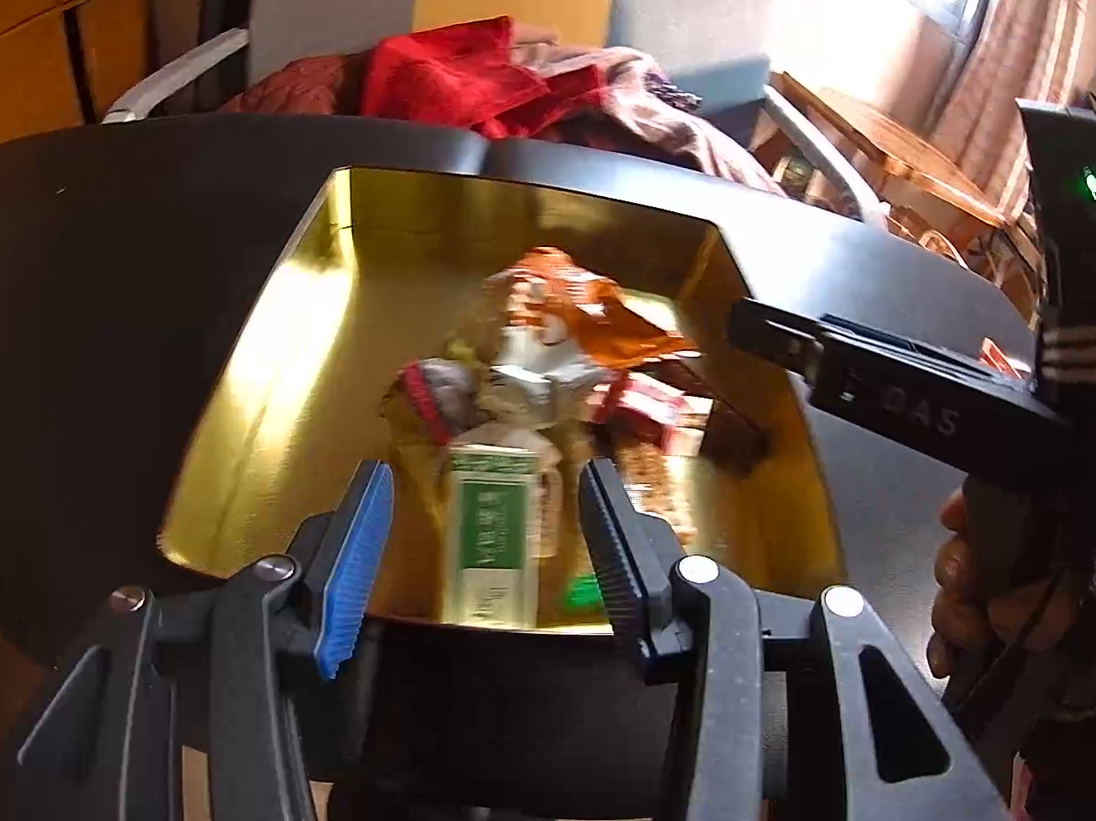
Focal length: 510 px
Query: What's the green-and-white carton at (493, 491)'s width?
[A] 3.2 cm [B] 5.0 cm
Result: [A]
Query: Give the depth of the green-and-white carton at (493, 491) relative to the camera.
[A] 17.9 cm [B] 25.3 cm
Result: [A]
